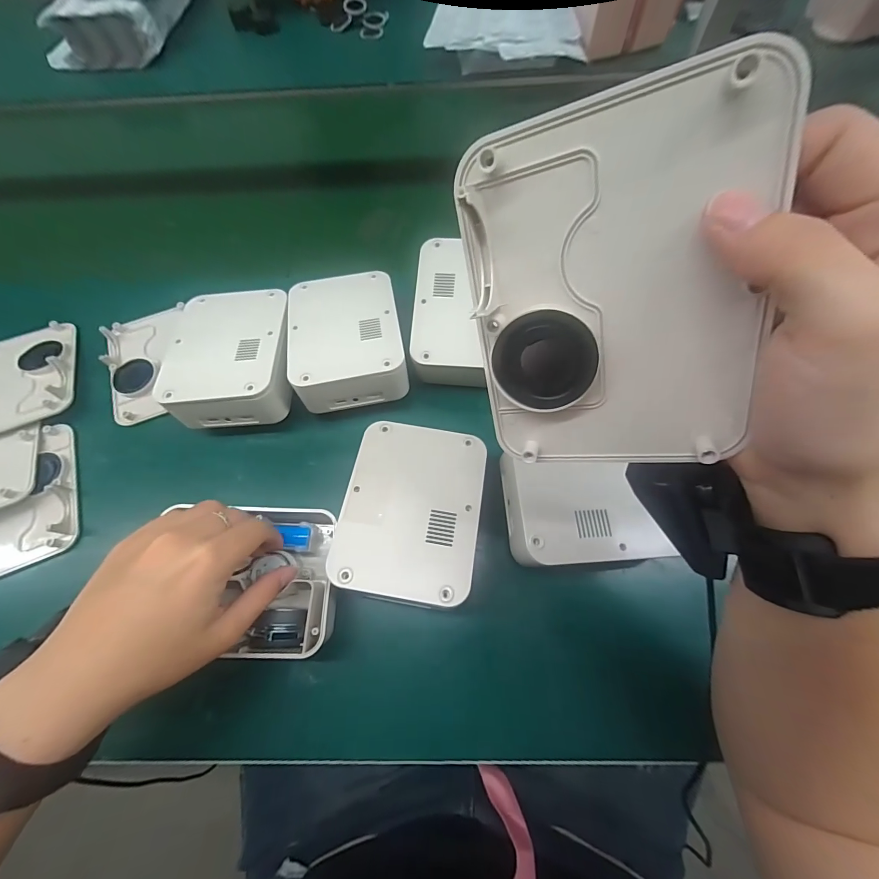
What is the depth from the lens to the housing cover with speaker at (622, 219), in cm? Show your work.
Edges: (712, 48), (712, 462)
Actual size across the line of sight ≈ 15.1 cm
Size in the image = 462 - 48 = 414 px
Focal length ≈ 380 px
Distance = focal length * actual size / size in the image = 380 * 15.1 / 414 = 13.9 cm
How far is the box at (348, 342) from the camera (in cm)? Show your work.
Edges: (348, 274), (348, 409)
Actual size across the line of sight ≈ 12.4 cm
Size in the image = 409 - 274 = 135 px
Distance = focal length * actual size / size in the image = 380 * 12.4 / 135 = 34.9 cm
